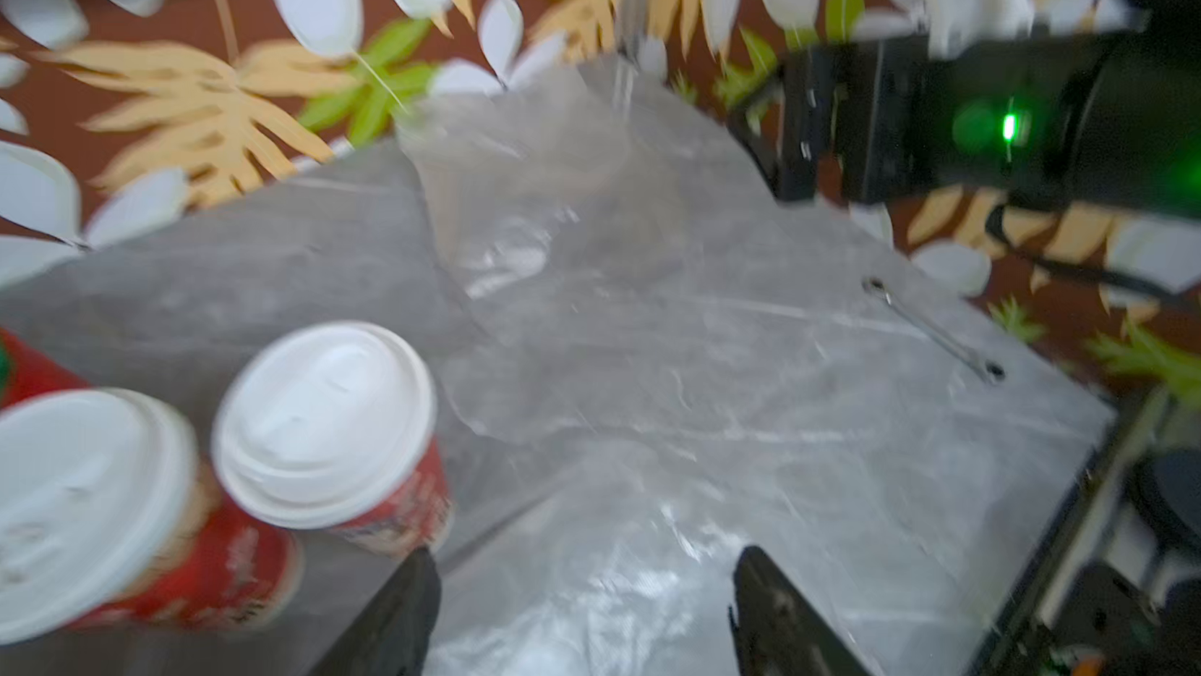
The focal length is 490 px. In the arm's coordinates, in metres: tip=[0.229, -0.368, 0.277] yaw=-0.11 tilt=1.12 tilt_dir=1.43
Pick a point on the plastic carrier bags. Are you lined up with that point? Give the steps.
Plastic carrier bags: at (508, 199)
Going straight down, the gripper lands at: (555, 664)
Offset right in the picture ≈ -0.056 m
Offset up in the picture ≈ 0.326 m
Picture right, in the arm's axes = (cos(yaw), sin(yaw)) = (cos(-0.11), sin(-0.11)) = (0.994, -0.110)
Picture up, in the arm's axes = (-sin(yaw), cos(yaw)) = (0.110, 0.994)
Move = offset right × picture right + offset up × picture up = -0.056 × (0.994, -0.110) + 0.326 × (0.110, 0.994) = (-0.020, 0.330) m
Target = tip + move = (0.229, -0.368) + (-0.020, 0.330) = (0.209, -0.038) m
Distance to move = √((-0.020)² + 0.330²) = 0.331 m
Lined up (within 0.02 m)? 0.331 ≥ 0.02, so no
